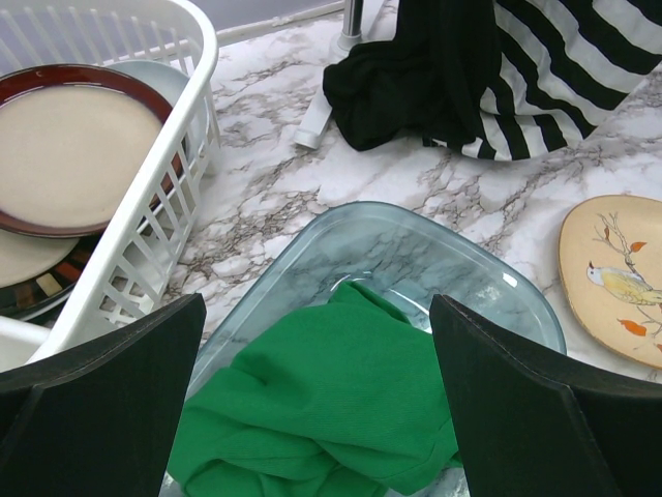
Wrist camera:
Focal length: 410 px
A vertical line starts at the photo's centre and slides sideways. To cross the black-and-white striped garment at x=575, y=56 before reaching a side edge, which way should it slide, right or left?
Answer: right
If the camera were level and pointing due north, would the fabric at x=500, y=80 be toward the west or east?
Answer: east
